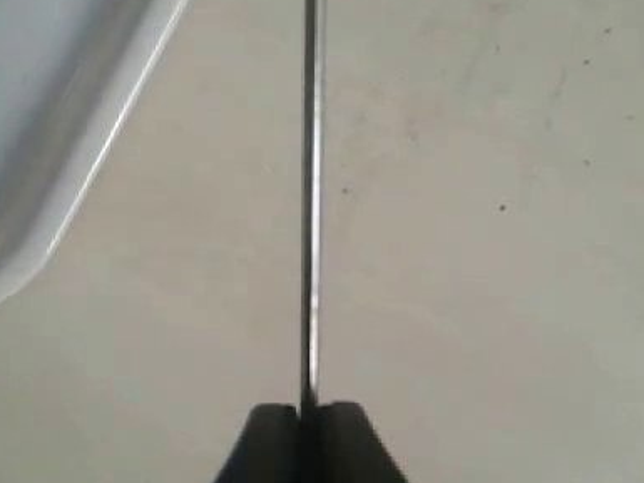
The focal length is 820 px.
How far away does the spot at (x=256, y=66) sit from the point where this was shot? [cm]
18.8 centimeters.
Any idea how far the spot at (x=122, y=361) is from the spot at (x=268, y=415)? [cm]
8.8 centimeters.
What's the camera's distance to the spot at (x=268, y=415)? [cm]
11.2 centimeters.
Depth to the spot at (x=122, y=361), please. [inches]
7.5 inches.
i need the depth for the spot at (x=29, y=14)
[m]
0.184 meters.
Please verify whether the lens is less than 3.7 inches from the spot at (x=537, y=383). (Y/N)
N.
